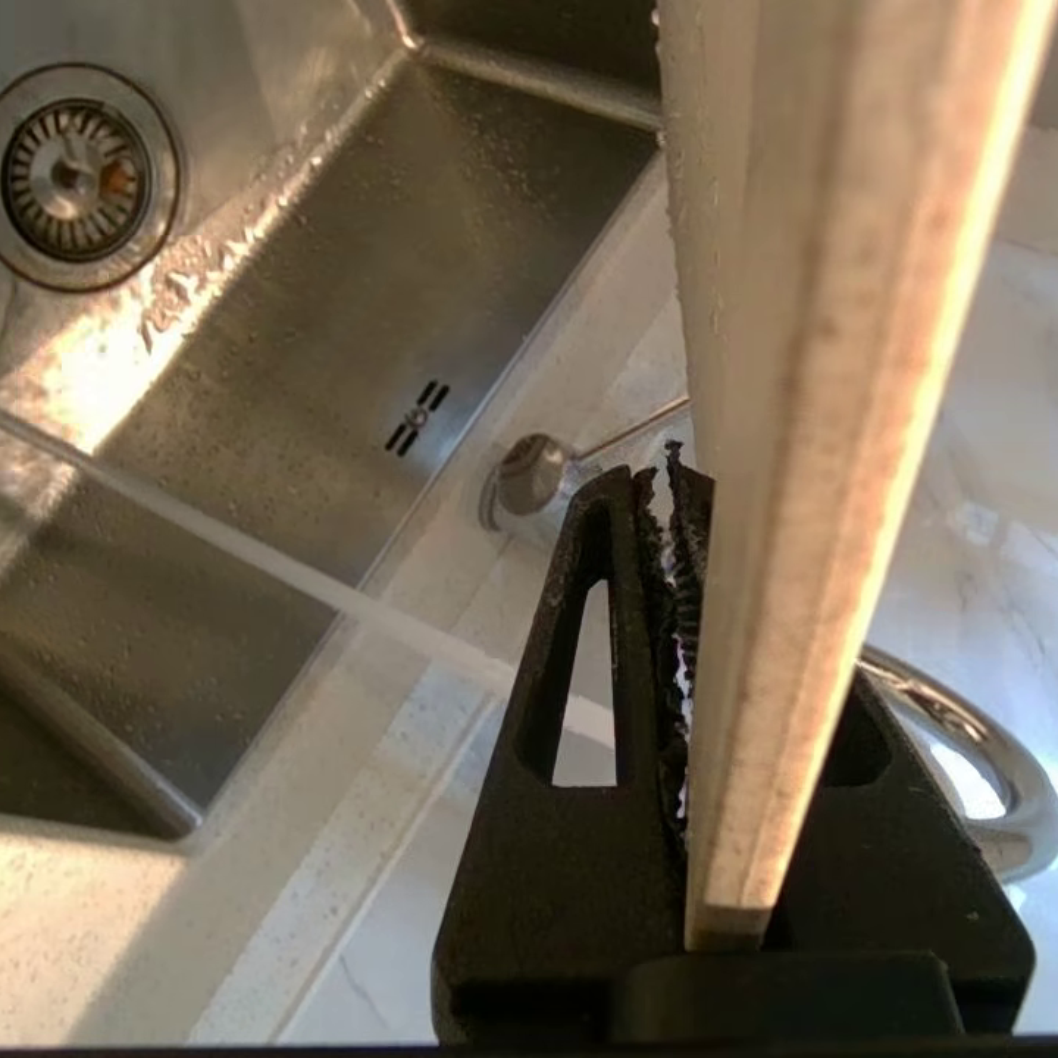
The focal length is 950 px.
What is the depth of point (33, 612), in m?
0.536
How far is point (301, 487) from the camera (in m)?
0.541
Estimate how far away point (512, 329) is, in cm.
55.6
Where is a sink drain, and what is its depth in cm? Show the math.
Location: (72, 144)
Opposite edges: (74, 66), (74, 290)
Size in the image = 290 − 66 = 224 px
True size ≈ 11.4 cm
Distance from the camera = focal length × true size ÷ size in the image = 950 × 11.4 ÷ 224 = 48.3 cm
